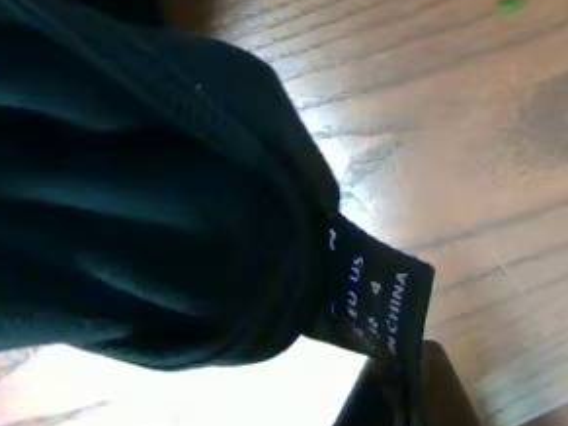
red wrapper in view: 0
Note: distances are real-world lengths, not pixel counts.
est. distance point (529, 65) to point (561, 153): 3.9 centimetres
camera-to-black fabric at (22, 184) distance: 18.1 centimetres
